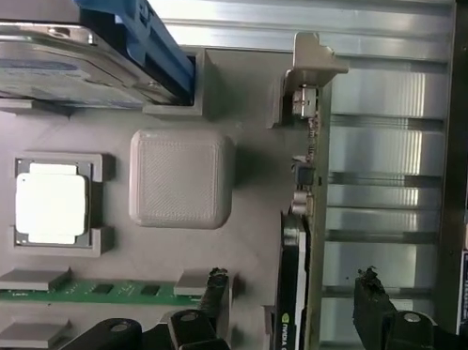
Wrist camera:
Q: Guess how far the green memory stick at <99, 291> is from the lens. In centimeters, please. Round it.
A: Around 23 cm
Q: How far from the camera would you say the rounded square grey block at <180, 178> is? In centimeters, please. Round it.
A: Around 11 cm
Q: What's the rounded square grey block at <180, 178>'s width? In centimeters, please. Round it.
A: Around 3 cm
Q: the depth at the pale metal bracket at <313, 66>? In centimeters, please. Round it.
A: Around 13 cm
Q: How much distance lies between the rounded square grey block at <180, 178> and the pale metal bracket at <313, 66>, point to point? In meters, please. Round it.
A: Around 0.06 m
